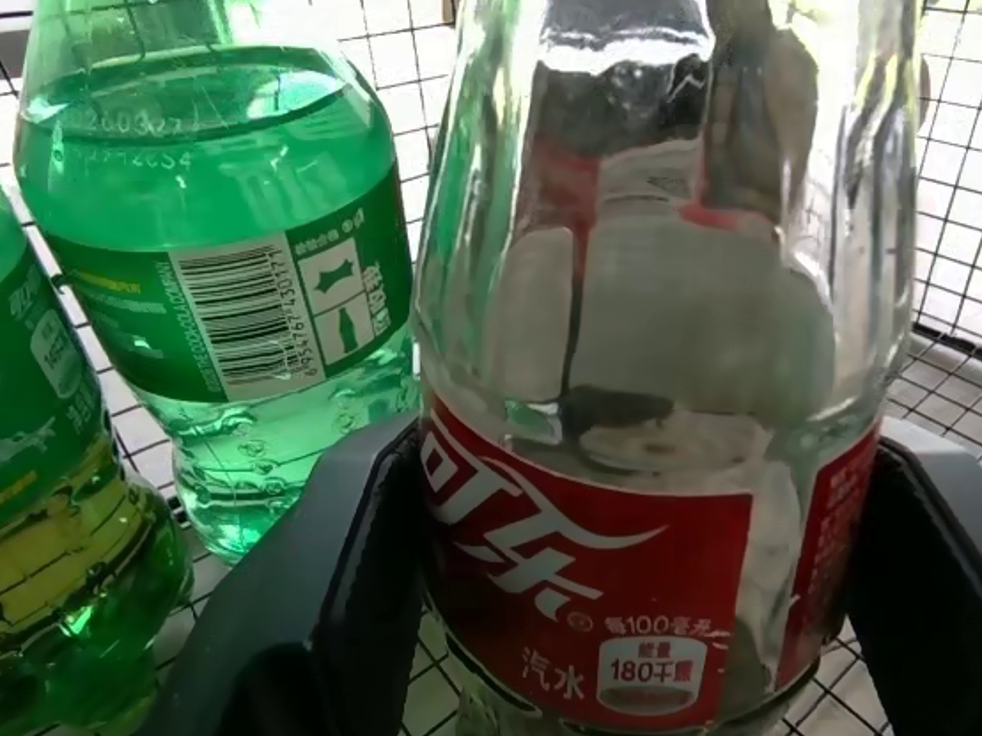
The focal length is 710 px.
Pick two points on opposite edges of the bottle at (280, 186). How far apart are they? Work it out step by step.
Physical size ≈ 5.9 cm
Endpoints: (77, 292), (390, 129)
Size in pixels = √((390 − 77)² + (292 − 129)²) = 353 px
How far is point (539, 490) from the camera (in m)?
0.06
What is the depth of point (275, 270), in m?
0.11
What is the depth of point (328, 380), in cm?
12.5
